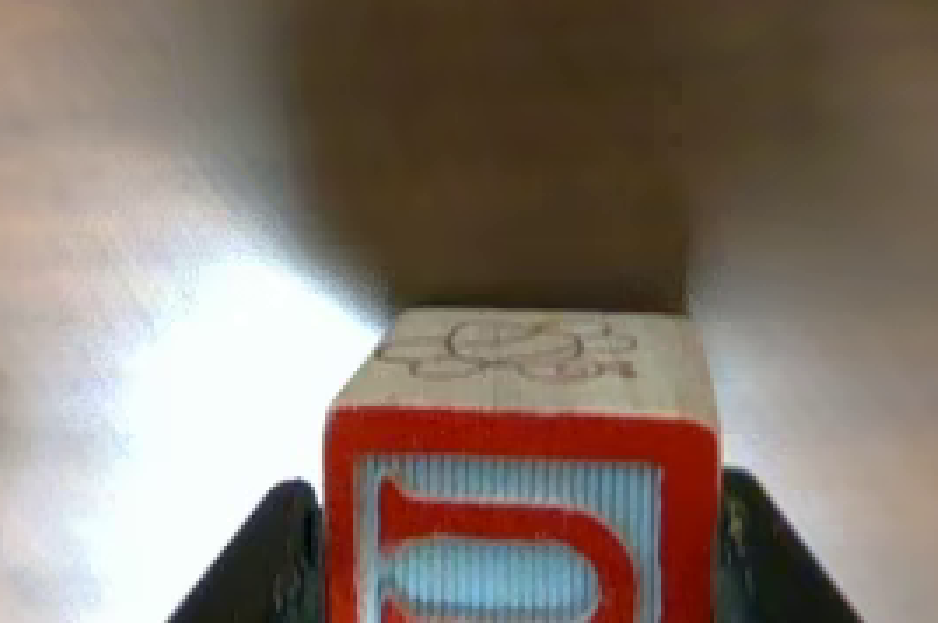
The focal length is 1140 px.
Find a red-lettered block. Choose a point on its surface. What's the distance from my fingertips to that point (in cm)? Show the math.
Where the fingertips would meet: pixel (494, 580), depth ≈ 9.5 cm
Red-lettered block: pixel (519, 418), depth ≈ 8.3 cm
Ahead = object depth - fingertip depth = 8.3 - 9.5 = -1.2 cm
Right of the fingertips ≈ 0.2 cm
Down from the fingertips ≈ -1.6 cm
Straight-line distance = √(ahead² + right² + down²) = √((-1.2)² + 0.2² + (-1.6)²) = 2.0 cm
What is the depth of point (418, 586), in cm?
8.4
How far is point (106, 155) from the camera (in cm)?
11.7
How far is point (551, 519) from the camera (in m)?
0.08
